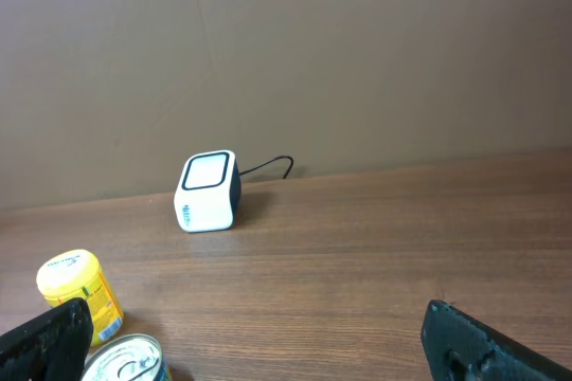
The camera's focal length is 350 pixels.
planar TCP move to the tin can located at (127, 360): 11.3 cm left and 18.5 cm down.
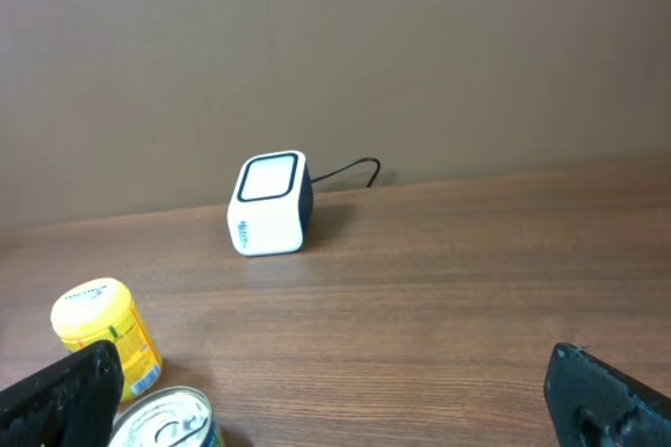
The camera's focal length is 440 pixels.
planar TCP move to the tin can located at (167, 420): 11.3 cm left and 18.5 cm down.
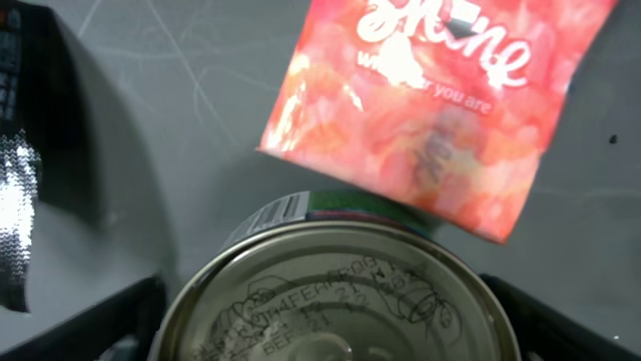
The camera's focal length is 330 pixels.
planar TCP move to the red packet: 1.8 cm right and 5.8 cm up.
